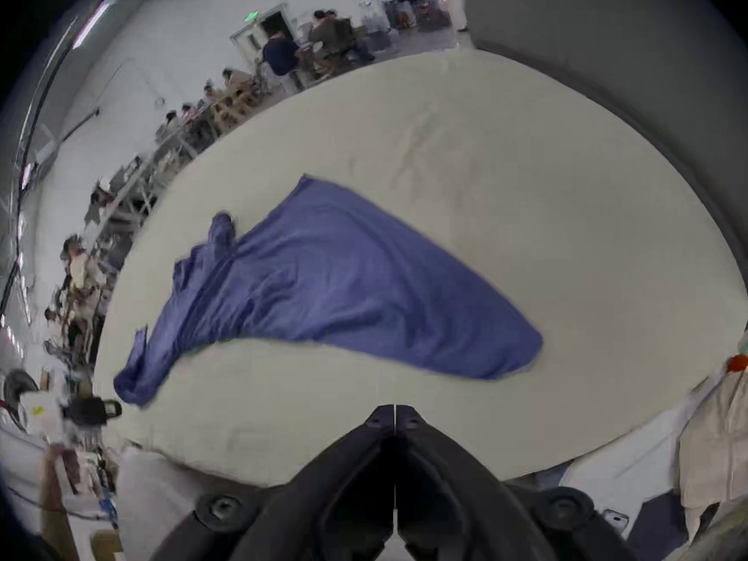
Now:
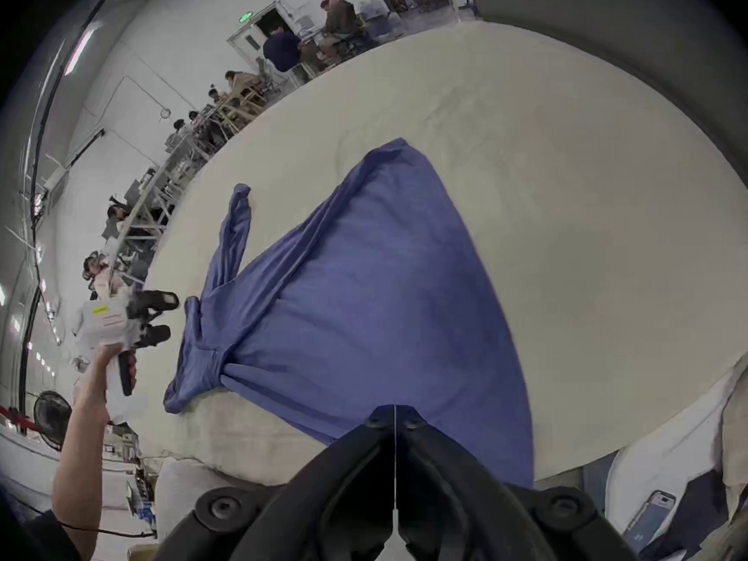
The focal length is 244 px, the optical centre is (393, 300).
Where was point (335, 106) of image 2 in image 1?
[319, 122]
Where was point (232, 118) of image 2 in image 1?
[223, 117]
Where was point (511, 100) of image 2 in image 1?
[482, 130]
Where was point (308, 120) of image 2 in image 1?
[293, 132]
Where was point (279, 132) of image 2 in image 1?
[265, 141]
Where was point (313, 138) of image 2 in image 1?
[295, 151]
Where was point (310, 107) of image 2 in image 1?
[297, 119]
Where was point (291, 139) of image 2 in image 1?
[275, 149]
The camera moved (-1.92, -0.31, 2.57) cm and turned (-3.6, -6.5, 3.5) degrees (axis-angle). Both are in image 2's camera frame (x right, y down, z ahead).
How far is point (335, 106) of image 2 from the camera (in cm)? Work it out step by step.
In image 1: (319, 122)
Lens distortion: too large to triangulate
Depth by eye ≈ 49.8 cm
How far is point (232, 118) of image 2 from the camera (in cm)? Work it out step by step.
In image 1: (223, 117)
Lens distortion: too large to triangulate
Depth by eye ≈ 296.4 cm
